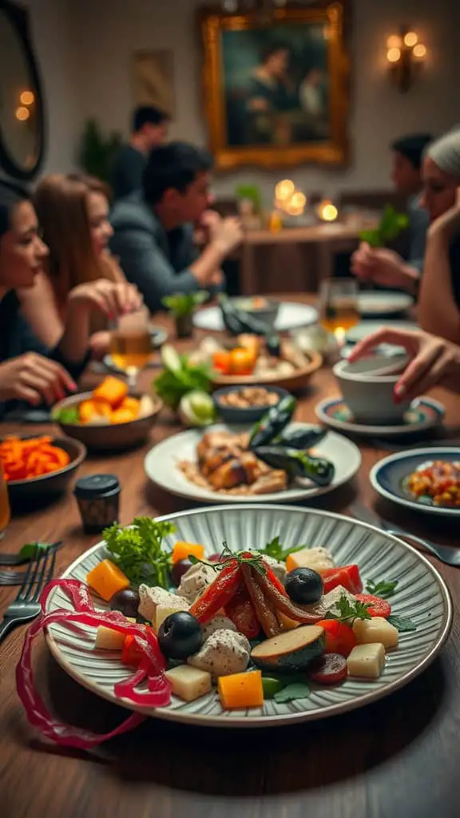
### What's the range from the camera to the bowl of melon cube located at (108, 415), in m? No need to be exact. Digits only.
1.53

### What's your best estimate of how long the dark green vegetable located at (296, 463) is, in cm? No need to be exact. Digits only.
10

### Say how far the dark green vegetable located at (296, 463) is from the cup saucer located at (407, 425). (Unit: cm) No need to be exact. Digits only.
24

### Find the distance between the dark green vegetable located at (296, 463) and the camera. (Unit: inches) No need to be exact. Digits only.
53

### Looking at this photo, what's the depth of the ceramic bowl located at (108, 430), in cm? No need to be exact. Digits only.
148

